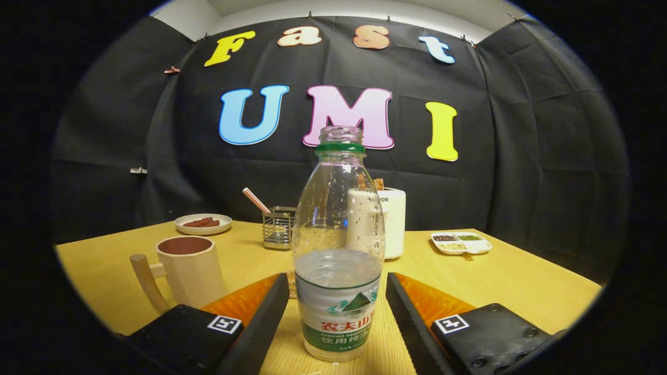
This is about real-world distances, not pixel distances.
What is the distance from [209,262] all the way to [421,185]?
28.78 inches

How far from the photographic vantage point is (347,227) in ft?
0.385

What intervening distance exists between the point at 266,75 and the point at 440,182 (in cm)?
91.8

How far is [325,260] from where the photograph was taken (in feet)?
0.377

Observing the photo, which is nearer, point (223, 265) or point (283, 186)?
point (223, 265)

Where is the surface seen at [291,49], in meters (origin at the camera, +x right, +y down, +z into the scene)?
(-0.210, -0.772, 0.741)

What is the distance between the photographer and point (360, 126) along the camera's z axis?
2.365 ft

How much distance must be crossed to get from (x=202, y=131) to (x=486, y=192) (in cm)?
133.3

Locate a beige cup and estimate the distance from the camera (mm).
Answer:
[187,270], 155 mm

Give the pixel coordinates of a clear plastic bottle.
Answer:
(338,254)

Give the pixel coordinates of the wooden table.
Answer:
[513, 285]

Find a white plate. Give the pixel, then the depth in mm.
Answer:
(203, 223), 529 mm

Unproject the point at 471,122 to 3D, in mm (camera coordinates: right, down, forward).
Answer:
(628, -354, 722)

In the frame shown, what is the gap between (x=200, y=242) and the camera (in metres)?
0.211

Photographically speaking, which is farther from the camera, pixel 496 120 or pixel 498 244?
pixel 496 120

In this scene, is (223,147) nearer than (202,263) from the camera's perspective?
No

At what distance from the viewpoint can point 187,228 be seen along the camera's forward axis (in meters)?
0.456

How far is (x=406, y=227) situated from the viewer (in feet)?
2.382

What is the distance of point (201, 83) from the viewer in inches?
29.62

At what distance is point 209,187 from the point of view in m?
0.761

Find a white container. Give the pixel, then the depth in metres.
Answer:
(394,219), 0.371 metres

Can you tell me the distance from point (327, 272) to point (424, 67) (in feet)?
3.430

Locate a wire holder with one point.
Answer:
[278,228]
